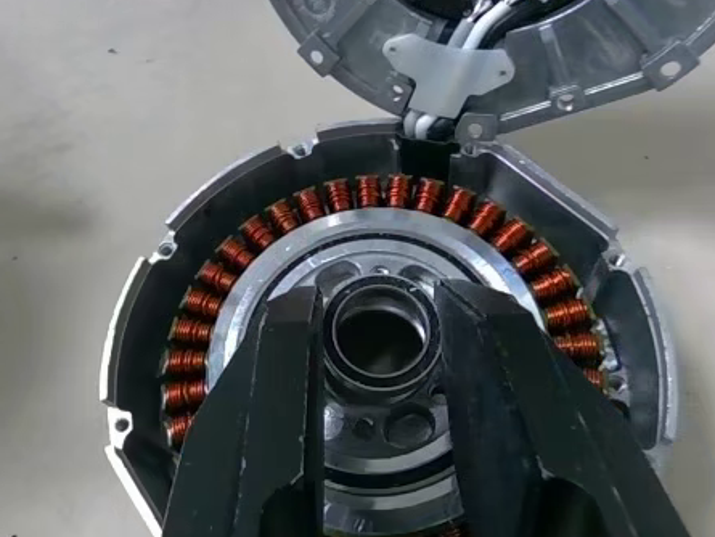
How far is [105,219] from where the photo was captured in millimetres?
153

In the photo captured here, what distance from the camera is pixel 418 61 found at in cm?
11.5

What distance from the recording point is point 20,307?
14.3 cm

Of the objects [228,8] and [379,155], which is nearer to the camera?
[379,155]

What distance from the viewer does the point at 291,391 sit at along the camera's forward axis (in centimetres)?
7.2

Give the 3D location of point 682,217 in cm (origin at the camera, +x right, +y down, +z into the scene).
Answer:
(6.9, -1.1, 13.9)

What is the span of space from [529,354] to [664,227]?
0.253ft

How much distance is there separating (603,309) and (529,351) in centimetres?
4.1

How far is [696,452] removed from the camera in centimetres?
11.9

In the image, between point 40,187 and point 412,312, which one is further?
point 40,187

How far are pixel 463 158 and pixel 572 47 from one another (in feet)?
0.089

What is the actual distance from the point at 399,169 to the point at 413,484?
0.060 m

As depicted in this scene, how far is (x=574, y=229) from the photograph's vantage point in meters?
0.115

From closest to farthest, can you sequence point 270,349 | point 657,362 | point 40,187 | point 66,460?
point 270,349
point 657,362
point 66,460
point 40,187

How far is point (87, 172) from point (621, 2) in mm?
129

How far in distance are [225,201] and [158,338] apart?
0.029 m

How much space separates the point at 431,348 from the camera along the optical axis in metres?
0.110

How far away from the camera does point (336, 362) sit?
106mm

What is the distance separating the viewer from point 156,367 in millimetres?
113

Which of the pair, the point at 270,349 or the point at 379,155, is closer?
the point at 270,349

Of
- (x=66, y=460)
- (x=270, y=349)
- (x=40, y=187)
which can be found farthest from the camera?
(x=40, y=187)

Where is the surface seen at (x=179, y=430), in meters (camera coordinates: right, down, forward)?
(-0.031, 0.028, 0.109)

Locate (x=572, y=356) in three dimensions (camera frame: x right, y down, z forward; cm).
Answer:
(3.6, 1.5, 11.0)
